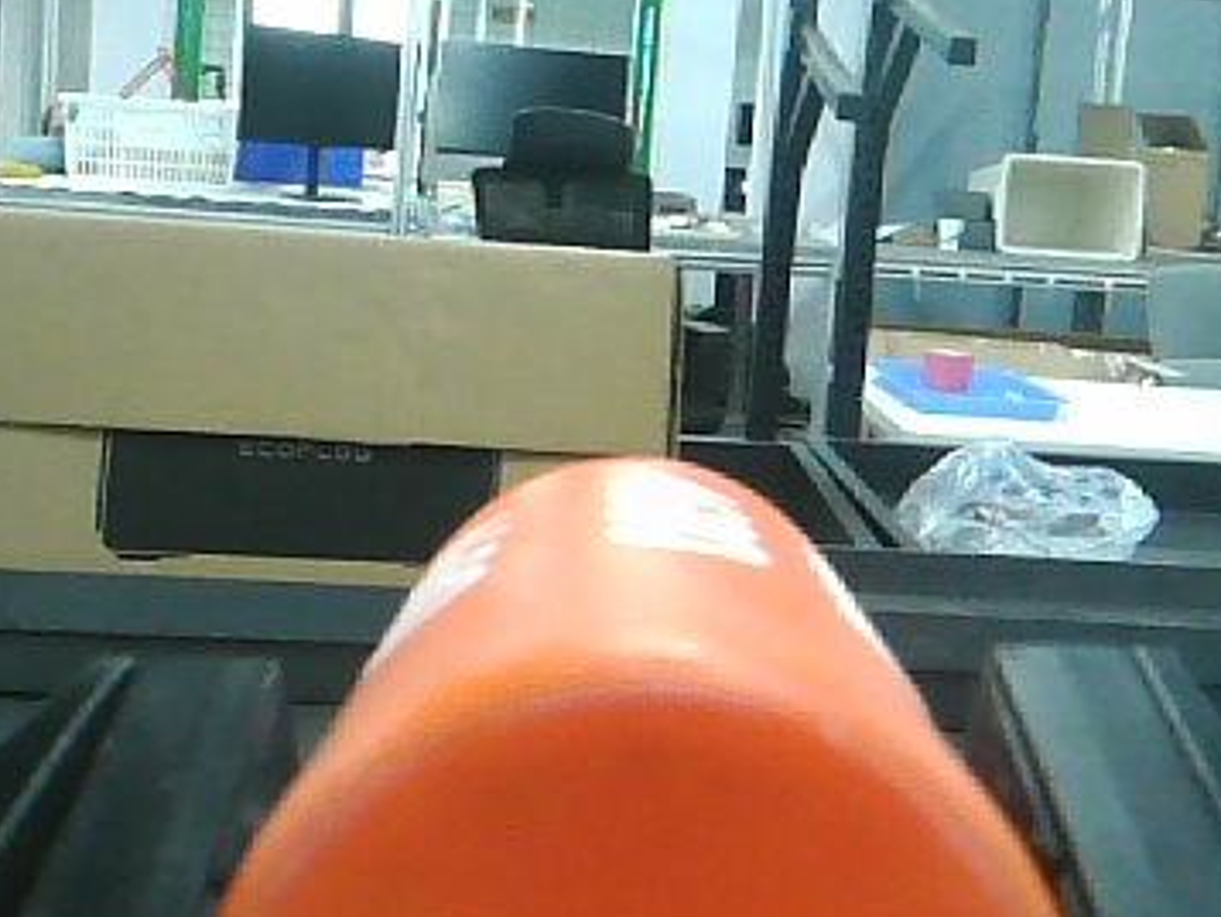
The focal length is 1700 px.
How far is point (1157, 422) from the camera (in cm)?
232.0
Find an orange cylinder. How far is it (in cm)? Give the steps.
Location: (644, 901)
Opposite edges: (271, 816), (1003, 816)
Apparent size = 1003 - 271 = 732 px
Actual size: about 3.6 cm
Distance = focal length * actual size / apparent size = 1700 * 3.6 / 732 = 8.4 cm
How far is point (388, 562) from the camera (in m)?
1.036
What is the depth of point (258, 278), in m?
1.020
